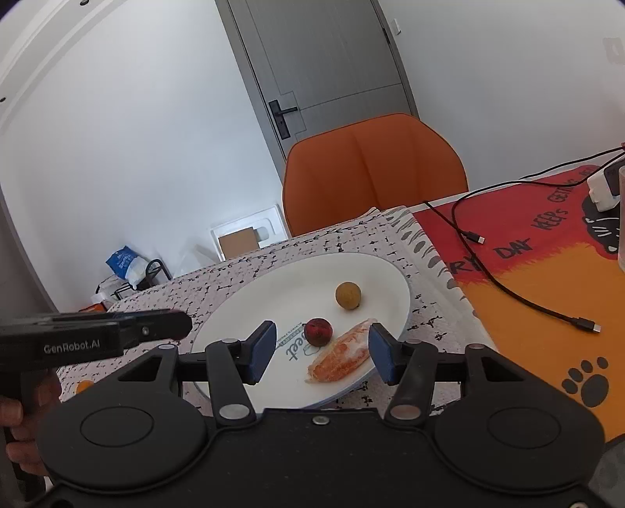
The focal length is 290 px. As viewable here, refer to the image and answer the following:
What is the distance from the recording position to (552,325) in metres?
0.180

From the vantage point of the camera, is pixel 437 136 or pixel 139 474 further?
pixel 437 136

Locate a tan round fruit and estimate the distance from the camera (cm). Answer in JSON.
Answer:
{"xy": [348, 296], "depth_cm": 27.3}

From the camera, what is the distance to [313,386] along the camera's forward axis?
0.692 feet

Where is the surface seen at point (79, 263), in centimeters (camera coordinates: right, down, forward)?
(-205.4, 4.4, 184.8)

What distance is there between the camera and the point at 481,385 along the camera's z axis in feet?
0.206

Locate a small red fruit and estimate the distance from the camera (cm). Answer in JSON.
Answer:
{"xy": [317, 331], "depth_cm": 24.6}

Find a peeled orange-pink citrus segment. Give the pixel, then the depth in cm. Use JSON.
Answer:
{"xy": [341, 358], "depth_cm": 20.7}

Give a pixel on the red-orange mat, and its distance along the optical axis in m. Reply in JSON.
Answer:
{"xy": [547, 274], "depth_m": 0.231}

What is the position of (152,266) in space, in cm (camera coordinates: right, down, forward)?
(-119.6, 6.2, 182.4)

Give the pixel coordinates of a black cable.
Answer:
[508,289]

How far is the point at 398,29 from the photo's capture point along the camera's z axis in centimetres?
116.8

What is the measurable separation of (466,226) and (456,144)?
1.035 metres

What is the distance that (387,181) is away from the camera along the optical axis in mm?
752

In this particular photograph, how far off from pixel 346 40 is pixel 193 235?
1.547 m

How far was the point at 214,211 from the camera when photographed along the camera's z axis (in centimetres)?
174.5

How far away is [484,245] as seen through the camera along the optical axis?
0.315 meters

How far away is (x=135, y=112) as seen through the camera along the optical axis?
1.431 m

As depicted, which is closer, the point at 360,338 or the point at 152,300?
the point at 360,338

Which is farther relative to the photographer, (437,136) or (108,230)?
(108,230)

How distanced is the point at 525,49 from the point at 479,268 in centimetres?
69.7

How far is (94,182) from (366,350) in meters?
2.263
